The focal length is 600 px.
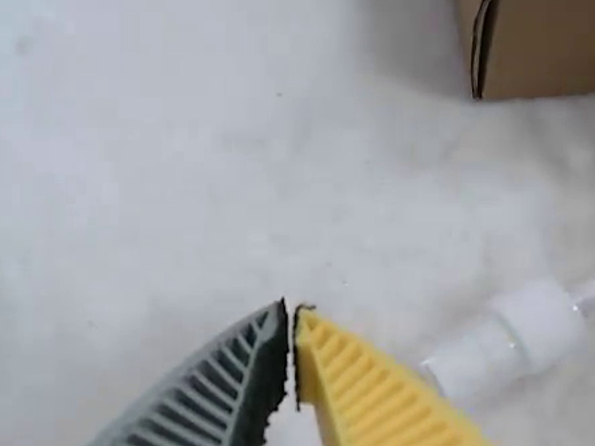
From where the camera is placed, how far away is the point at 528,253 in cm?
18.4

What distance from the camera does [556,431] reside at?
6.25 inches

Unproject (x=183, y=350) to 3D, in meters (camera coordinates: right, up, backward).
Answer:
(-0.035, -0.039, -0.187)

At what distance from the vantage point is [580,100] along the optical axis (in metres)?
0.206

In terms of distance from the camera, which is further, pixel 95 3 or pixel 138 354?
pixel 95 3

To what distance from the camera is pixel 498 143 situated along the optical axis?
205mm

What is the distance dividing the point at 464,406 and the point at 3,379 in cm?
14.3

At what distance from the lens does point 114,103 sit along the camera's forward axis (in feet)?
0.809

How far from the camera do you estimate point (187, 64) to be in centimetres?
25.1

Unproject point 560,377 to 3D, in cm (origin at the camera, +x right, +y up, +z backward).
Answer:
(7.4, -4.3, -16.5)

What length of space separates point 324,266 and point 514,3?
9.7 cm

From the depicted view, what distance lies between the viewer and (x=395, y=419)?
0.100 m

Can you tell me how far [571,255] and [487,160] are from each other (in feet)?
0.139

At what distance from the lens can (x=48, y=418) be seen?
0.188 m

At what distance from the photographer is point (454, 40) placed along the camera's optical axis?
0.233 meters

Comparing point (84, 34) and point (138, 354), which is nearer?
point (138, 354)

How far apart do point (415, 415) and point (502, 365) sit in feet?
0.236

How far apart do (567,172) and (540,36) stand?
4.5cm

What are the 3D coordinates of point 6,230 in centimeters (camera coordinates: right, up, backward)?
(-10.4, -0.3, -22.4)

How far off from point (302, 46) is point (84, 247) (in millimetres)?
115
